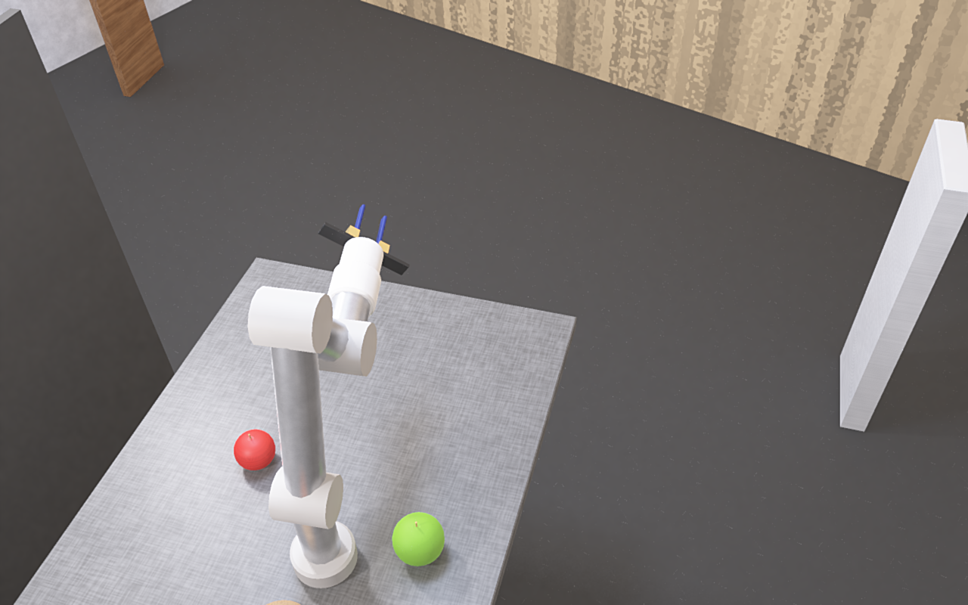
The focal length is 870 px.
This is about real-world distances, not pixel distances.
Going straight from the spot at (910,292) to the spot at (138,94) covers 3.0 metres.
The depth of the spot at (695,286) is 2.7 metres.
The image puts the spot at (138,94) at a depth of 3.6 metres.
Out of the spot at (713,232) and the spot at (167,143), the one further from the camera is the spot at (167,143).
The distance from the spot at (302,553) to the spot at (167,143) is 2.5 metres.
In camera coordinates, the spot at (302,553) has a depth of 1.2 metres.
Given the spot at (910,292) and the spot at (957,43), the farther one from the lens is the spot at (957,43).
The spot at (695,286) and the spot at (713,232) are 0.3 metres apart.
